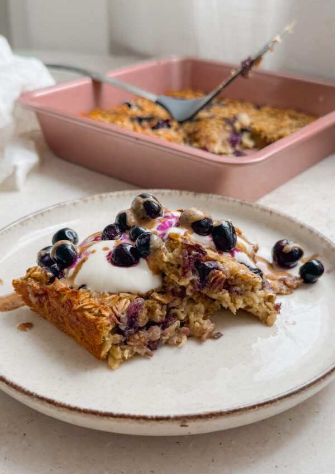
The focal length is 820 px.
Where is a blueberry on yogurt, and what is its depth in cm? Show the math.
Position in the image: (147, 206)
Edges: (133, 200), (162, 213)
Size in pixels = √((162 - 133)² + (213 - 200)²) = 32 px
Actual size ≈ 1.9 cm
Depth = focal length × actual size / size in pixels = 820 × 1.9 / 32 = 48.7 cm
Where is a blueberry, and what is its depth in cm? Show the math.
Position in the image: (224, 236)
Edges: (221, 221), (228, 251)
Size in pixels = √((228 - 221)² + (251 - 221)²) = 31 px
Actual size ≈ 1.8 cm
Depth = focal length × actual size / size in pixels = 820 × 1.8 / 31 = 47.6 cm
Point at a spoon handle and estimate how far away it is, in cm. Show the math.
Position in the image: (106, 81)
Edges: (46, 64), (157, 97)
Size in pixels = √((157 - 46)² + (97 - 64)²) = 116 px
Actual size ≈ 10.0 cm
Depth = focal length × actual size / size in pixels = 820 × 10.0 / 116 = 70.7 cm
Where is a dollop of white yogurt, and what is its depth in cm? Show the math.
Position in the image: (113, 274)
Edges: (77, 262), (160, 284)
Size in pixels = √((160 - 77)² + (284 - 262)²) = 86 px
Actual size ≈ 4.7 cm
Depth = focal length × actual size / size in pixels = 820 × 4.7 / 86 = 44.8 cm
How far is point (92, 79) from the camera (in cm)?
71.8
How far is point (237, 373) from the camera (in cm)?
42.1
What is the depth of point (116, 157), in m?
0.615
